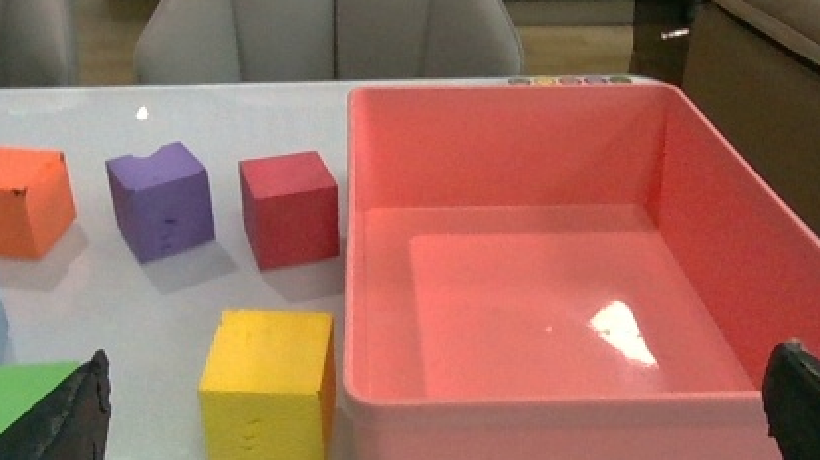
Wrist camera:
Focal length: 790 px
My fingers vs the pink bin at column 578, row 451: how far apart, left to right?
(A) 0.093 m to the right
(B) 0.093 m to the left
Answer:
A
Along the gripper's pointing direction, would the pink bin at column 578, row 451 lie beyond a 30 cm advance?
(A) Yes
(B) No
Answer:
B
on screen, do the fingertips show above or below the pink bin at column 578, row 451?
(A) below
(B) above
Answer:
B
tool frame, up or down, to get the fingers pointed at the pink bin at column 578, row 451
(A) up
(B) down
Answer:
B
